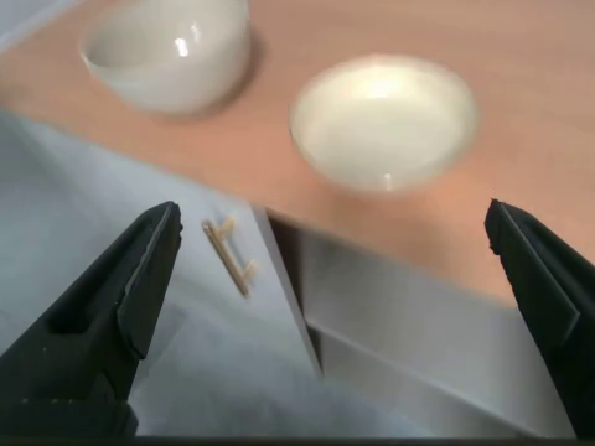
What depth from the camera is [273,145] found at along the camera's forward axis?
1.192ft

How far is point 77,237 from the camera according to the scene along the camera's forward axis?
0.77 metres

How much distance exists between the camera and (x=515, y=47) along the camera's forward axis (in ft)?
1.29

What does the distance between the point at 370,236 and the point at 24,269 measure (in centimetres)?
67.6

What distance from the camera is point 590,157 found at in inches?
12.12

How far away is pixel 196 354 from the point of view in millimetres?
1044

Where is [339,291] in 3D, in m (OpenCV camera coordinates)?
(0.068, 0.110, 0.652)

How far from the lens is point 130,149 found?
1.330 ft

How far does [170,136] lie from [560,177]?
0.34m

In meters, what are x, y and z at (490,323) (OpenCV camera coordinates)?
(0.278, 0.145, 0.575)

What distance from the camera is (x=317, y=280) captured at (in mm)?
671

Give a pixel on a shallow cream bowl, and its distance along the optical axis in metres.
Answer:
[383,118], 0.364 metres

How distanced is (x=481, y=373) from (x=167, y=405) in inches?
30.21

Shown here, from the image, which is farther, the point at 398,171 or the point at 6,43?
the point at 6,43

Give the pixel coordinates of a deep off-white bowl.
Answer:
[169,46]

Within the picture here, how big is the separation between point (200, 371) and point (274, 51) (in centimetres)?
82.7

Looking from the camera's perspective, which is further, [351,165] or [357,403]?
[357,403]

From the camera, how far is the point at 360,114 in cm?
37.1
